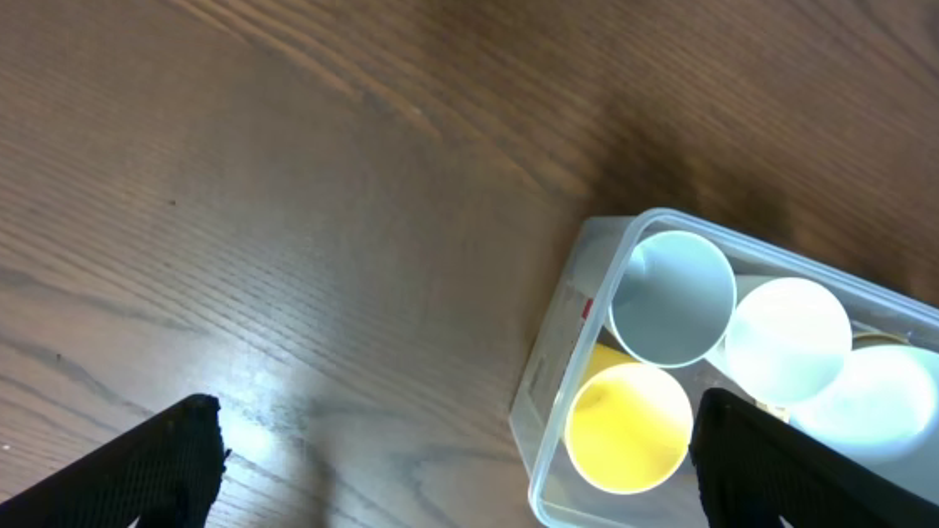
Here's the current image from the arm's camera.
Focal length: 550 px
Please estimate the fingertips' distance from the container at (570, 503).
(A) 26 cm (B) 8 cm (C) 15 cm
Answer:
A
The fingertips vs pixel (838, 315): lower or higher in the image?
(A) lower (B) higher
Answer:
A
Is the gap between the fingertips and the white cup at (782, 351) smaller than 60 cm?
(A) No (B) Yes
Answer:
B
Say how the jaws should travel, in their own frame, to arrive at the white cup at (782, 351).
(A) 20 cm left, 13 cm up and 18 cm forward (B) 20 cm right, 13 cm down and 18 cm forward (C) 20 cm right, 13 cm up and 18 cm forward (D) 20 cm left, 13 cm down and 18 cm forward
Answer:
B
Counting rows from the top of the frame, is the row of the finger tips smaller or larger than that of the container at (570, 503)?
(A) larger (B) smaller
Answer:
B
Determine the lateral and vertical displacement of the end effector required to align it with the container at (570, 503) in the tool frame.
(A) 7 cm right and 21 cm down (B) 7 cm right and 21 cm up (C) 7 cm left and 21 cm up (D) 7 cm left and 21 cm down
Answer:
A
